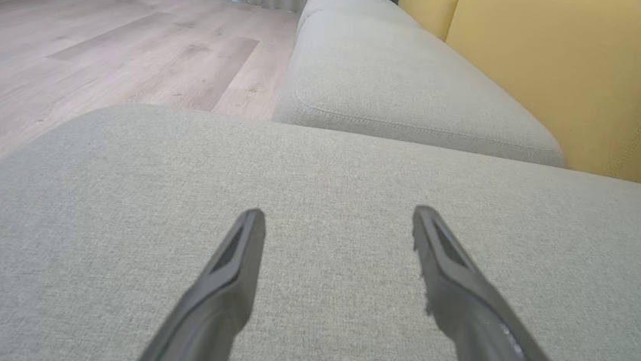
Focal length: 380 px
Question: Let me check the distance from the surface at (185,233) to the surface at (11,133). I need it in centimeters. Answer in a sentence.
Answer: I'd say 107.5 centimetres.

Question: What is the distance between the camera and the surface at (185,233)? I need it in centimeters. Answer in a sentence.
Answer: Its depth is about 27.3 centimetres.

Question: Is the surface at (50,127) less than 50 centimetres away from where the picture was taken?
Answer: no

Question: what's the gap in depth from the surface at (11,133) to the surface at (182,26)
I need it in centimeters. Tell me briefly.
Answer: by 131.2 centimetres

